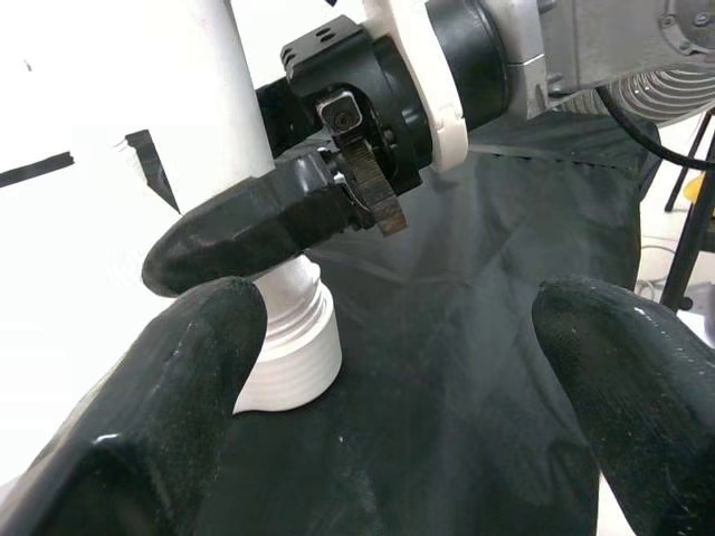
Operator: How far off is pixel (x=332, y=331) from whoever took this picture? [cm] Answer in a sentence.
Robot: By my estimate, pixel (x=332, y=331) is 24.1 centimeters from the camera.
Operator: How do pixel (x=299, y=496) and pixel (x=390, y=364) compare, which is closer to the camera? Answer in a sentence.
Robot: In the depth comparison of pixel (x=299, y=496) and pixel (x=390, y=364), the closer one is pixel (x=299, y=496).
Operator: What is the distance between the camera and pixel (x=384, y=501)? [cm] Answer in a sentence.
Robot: Seen from the camera, pixel (x=384, y=501) lies at a depth of 21.0 centimeters.
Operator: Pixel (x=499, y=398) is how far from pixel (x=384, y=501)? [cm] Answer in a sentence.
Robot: Measured point to point, pixel (x=384, y=501) and pixel (x=499, y=398) are 8.2 centimeters apart.
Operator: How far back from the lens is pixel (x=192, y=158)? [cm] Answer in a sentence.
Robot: Measured from the camera, pixel (x=192, y=158) is 13.2 centimeters away.
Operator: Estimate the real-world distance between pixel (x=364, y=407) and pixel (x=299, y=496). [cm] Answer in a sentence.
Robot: Measured point to point, pixel (x=364, y=407) and pixel (x=299, y=496) are 5.8 centimeters apart.
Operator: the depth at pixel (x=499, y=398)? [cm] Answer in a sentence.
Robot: Pixel (x=499, y=398) has a depth from the camera of 24.4 centimeters.
